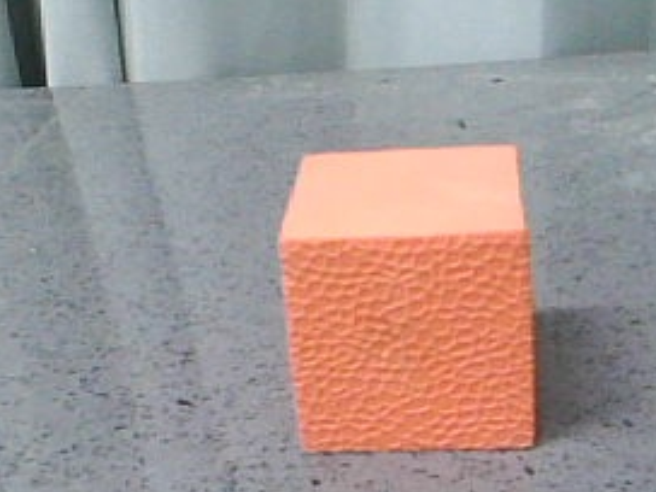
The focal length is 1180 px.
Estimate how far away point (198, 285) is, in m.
0.404
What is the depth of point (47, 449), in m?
0.313
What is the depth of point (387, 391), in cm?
29.2
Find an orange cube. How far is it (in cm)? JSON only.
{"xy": [406, 261], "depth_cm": 27.6}
